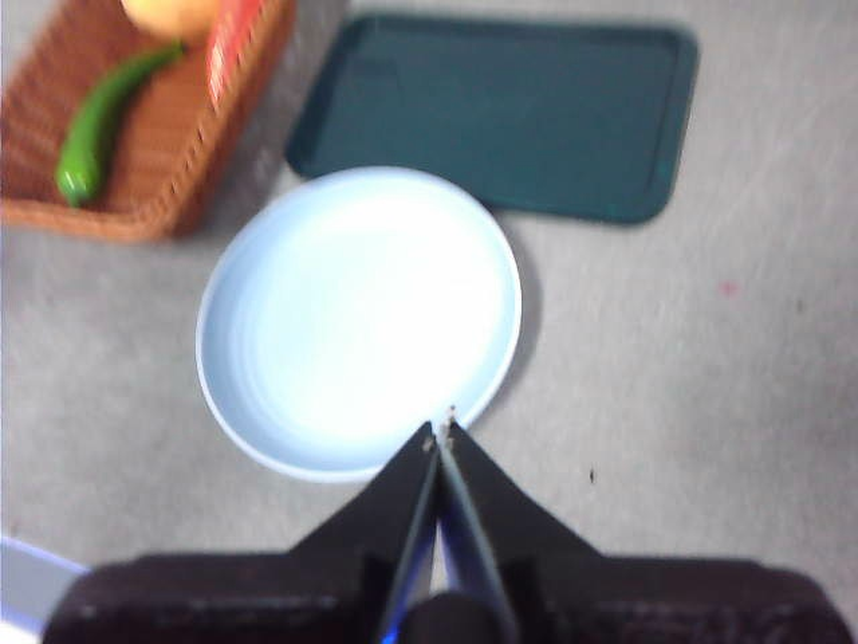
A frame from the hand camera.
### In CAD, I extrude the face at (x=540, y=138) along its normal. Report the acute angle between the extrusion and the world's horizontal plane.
89 degrees

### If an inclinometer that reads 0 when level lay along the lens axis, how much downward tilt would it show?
64 degrees

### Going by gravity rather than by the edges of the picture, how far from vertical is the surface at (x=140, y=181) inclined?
89 degrees

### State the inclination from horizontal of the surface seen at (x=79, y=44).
70 degrees

